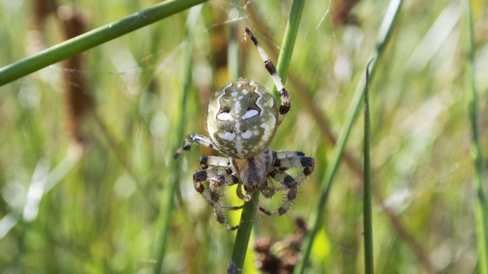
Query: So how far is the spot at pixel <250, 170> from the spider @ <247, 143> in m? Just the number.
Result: 0.01
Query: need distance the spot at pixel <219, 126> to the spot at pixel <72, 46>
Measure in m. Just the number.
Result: 0.03
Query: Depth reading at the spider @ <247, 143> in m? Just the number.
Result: 0.09
